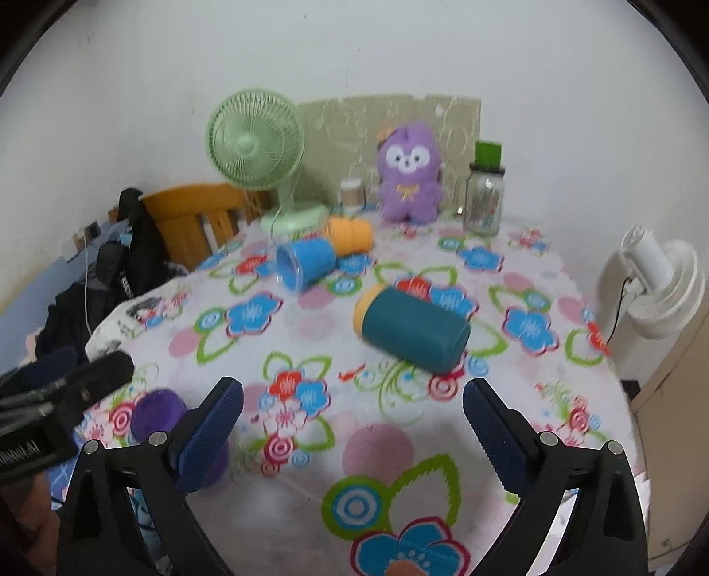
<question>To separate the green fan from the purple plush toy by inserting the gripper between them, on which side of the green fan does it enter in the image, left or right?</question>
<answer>right</answer>
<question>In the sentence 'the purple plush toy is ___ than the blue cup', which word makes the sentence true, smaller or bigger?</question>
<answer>bigger</answer>
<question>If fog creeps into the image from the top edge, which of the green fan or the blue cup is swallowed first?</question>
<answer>the green fan</answer>
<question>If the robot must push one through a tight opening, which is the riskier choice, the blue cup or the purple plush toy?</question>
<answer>the purple plush toy</answer>
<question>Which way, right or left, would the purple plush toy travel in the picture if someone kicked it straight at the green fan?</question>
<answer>left</answer>
